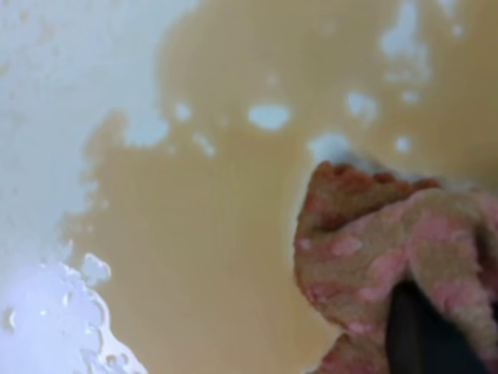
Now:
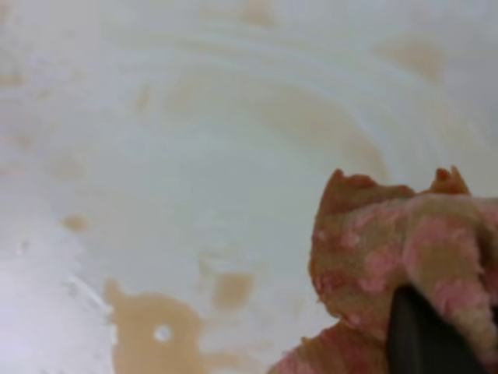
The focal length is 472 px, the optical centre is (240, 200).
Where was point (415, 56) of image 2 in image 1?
out of view
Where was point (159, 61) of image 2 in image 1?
out of view
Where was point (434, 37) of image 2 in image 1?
out of view
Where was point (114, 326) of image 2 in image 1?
out of view
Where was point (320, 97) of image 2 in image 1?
out of view
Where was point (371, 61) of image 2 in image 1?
out of view
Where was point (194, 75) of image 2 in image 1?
out of view
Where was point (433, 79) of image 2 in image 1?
out of view
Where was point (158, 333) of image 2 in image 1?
out of view
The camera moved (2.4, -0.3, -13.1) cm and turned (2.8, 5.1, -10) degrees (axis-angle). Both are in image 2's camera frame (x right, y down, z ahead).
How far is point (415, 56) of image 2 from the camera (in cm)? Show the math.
In image 1: out of view, so can't triangulate
Estimated depth ≈ 23.7 cm
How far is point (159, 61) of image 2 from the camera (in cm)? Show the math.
In image 1: out of view, so can't triangulate
Estimated depth ≈ 25.4 cm
